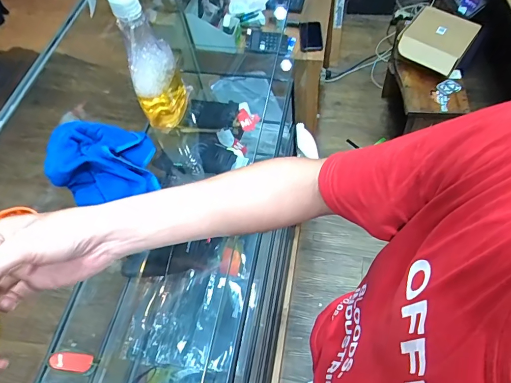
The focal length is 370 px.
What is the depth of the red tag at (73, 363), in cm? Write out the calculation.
Edge pixels: (48, 359), (92, 364)
True size ≈ 7.8 cm
Size in the image = √((92 − 48)² + (364 − 359)²) = 44 px
Depth = focal length × true size ÷ size in the image = 370 × 7.8 ÷ 44 = 65.6 cm
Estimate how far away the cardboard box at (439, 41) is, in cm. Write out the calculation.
Edge pixels: (406, 26), (465, 53)
True size ≈ 27.3 cm
Size in the image = √((465 − 406)² + (53 − 26)²) = 65 px
Depth = focal length × true size ÷ size in the image = 370 × 27.3 ÷ 65 = 155.4 cm
